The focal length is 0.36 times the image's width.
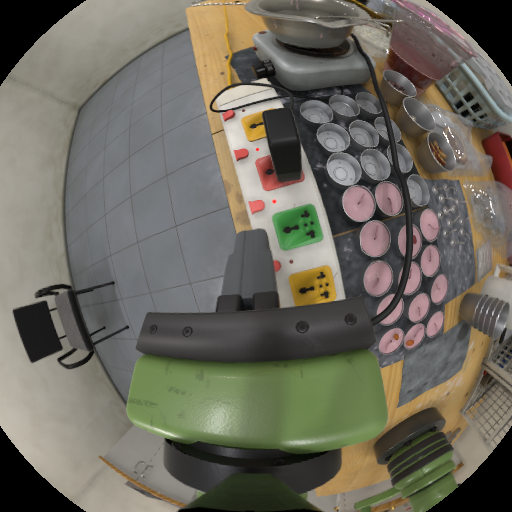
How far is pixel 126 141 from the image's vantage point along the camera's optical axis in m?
1.074

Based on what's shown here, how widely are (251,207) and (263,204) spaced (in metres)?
0.011

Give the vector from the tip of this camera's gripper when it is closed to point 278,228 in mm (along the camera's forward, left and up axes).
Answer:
(34, -20, 21)

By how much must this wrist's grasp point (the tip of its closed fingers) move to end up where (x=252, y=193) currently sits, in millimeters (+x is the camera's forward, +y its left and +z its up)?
(38, 3, 56)

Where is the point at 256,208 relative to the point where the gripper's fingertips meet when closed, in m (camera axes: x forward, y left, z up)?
(0.034, -0.001, 0.040)

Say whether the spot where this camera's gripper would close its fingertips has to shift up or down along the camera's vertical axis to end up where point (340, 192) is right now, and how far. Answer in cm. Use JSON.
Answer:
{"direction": "up", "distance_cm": 6.6}

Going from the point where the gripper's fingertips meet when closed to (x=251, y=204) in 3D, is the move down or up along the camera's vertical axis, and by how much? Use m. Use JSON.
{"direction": "up", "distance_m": 0.043}

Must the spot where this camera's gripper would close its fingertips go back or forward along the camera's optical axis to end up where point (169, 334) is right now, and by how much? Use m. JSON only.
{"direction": "back", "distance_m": 0.067}

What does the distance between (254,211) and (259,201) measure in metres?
0.010

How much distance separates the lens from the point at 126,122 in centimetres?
106.9

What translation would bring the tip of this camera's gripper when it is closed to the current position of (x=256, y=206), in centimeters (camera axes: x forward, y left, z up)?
(3.4, -0.1, 4.1)

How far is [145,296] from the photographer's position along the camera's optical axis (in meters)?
1.121

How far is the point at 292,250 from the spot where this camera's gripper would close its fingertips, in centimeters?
4.9

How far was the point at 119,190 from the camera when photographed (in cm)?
110.6

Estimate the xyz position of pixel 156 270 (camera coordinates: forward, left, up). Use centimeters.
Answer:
(108.4, 64.7, -9.4)

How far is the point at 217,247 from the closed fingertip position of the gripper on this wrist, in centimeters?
89.3

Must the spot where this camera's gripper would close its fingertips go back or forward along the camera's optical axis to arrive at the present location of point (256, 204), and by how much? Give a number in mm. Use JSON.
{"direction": "forward", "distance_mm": 34}

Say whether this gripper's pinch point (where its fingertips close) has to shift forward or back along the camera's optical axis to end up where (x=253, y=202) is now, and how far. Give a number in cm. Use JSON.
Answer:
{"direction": "forward", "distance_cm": 3.4}

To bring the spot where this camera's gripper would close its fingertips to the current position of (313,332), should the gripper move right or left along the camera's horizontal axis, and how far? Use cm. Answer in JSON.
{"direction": "right", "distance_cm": 1.9}
